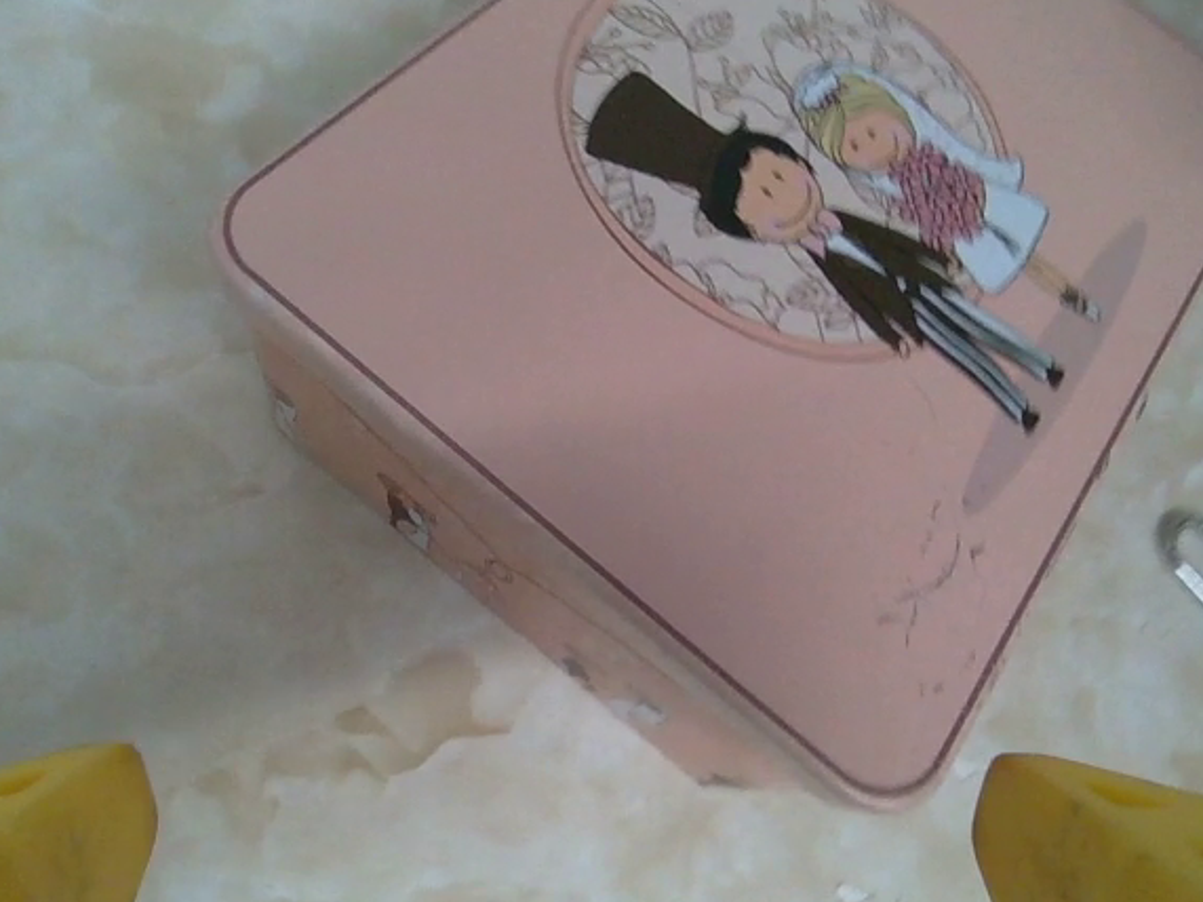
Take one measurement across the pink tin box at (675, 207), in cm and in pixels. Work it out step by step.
Actual size ≈ 17.3 cm
Opposite edges: (449, 32), (1072, 515)
Size in pixels = √((1072 - 449)² + (515 - 32)²) = 788 px
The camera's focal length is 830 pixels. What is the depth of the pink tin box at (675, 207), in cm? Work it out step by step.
Distance = focal length × actual size / size in pixels = 830 × 17.3 / 788 = 18.2 cm
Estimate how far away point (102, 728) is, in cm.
20.4
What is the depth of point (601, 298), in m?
0.17
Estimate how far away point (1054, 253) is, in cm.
20.1
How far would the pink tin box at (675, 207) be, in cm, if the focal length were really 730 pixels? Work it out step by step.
Distance = focal length × actual size / size in pixels = 730 × 17.3 / 788 = 16.0 cm
